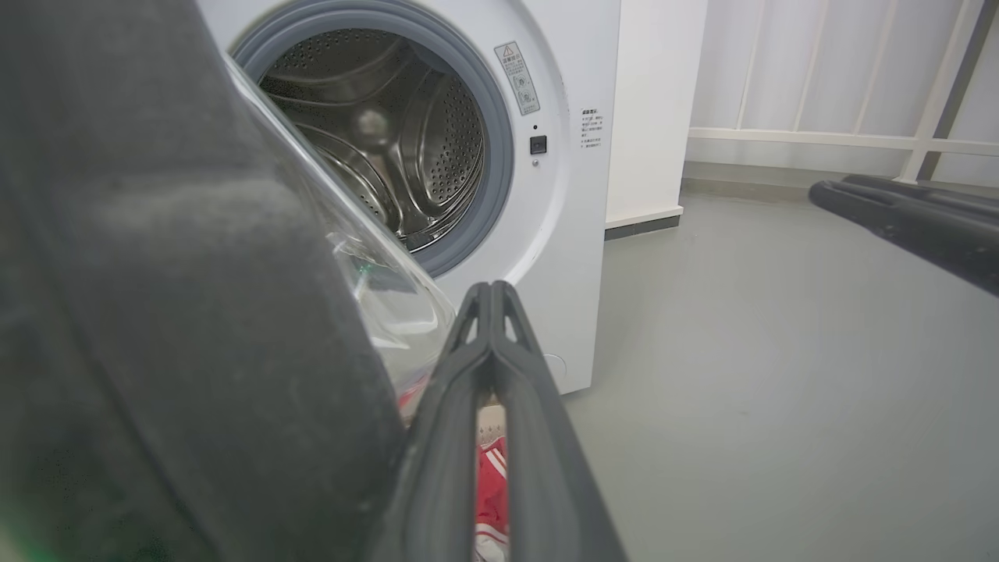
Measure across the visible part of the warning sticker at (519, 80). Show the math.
Physical span ≈ 8.2 cm
Edge pixels: (504, 44), (533, 112)
Apparent span = √((533 − 504)² + (112 − 44)²) = 74 px
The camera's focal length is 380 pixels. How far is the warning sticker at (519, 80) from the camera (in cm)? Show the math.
Depth = focal length × physical span / apparent span = 380 × 8.2 / 74 = 42.1 cm
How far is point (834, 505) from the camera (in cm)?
52.6
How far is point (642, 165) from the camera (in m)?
1.22
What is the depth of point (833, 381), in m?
0.72
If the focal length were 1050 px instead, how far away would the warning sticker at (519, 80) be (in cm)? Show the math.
Depth = focal length × physical span / apparent span = 1050 × 8.2 / 74 = 116.4 cm
